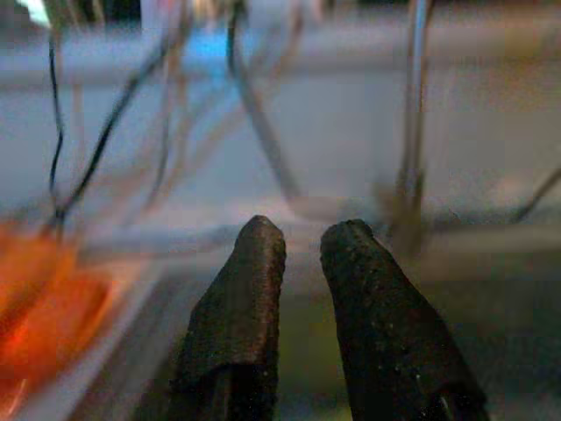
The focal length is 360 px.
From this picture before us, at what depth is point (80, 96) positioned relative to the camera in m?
0.348

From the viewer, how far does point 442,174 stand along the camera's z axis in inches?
15.97

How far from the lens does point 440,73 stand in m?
0.361

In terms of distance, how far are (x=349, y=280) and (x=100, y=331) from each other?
9.39 inches

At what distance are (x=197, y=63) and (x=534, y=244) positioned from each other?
383 millimetres

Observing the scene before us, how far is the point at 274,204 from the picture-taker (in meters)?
0.410

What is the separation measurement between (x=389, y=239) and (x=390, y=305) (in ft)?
1.044

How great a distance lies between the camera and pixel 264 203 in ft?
1.348

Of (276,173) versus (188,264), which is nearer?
(188,264)

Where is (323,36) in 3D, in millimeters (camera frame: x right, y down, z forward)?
(42, -166, 338)

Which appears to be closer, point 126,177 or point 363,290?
point 363,290

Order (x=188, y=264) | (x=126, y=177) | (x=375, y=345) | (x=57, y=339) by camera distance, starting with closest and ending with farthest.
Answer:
(x=375, y=345)
(x=57, y=339)
(x=188, y=264)
(x=126, y=177)

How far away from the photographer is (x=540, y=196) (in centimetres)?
41.5

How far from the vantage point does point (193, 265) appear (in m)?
0.341

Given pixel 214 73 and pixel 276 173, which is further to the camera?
pixel 276 173

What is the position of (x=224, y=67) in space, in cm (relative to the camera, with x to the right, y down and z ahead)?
(-5.4, -13.7, 34.3)

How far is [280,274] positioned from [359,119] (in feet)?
1.044

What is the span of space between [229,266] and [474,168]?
409 mm

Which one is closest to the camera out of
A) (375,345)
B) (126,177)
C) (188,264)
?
(375,345)

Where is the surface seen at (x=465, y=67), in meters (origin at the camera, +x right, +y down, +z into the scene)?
(0.192, -0.145, 0.360)

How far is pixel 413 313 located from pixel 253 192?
352 millimetres

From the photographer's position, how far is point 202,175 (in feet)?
1.306

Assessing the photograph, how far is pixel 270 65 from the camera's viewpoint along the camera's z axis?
0.345 m
